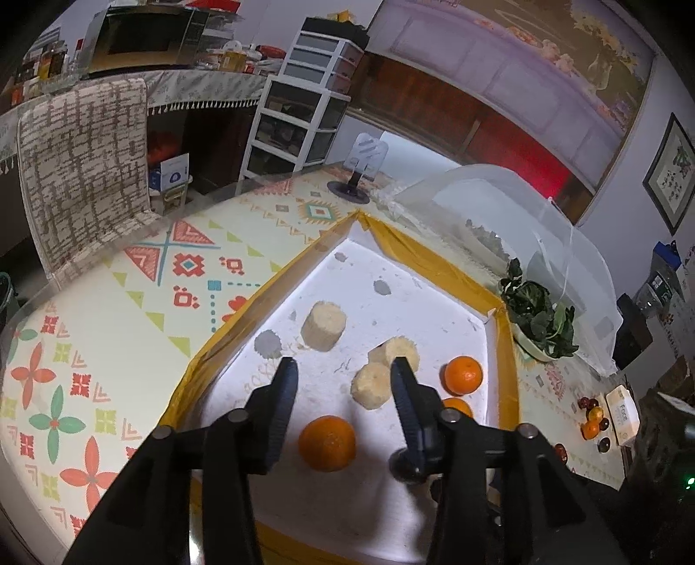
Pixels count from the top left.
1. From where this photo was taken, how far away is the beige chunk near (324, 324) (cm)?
Looks like 18.4 cm.
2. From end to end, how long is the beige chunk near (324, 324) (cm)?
close to 3.8 cm
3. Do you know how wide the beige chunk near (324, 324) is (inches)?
Close to 1.1 in.
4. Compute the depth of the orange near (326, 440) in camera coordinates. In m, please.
The camera is 0.130 m from the orange near (326, 440).
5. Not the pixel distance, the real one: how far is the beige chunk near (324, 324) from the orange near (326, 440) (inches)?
Roughly 3.1 in in a straight line.
